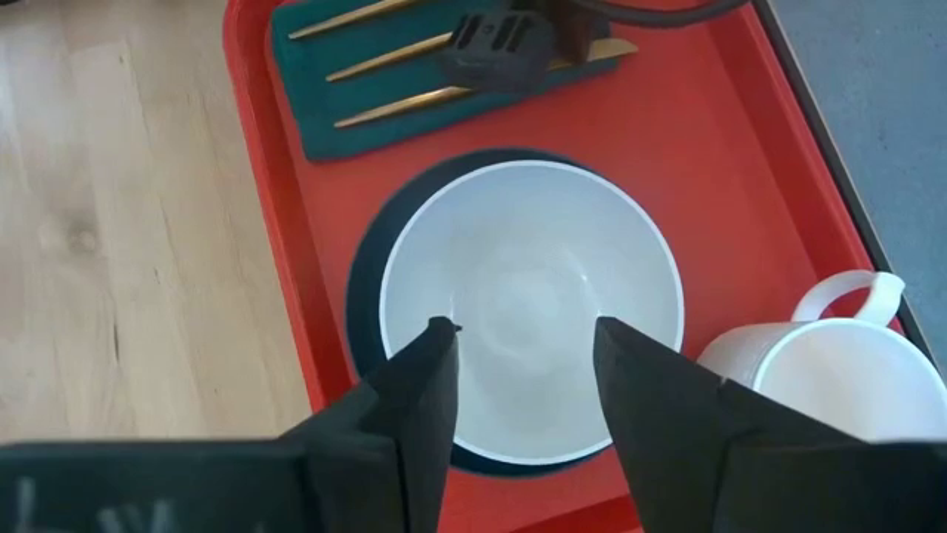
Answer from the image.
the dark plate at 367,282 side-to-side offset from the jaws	Left 3 inches
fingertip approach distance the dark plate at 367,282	7 inches
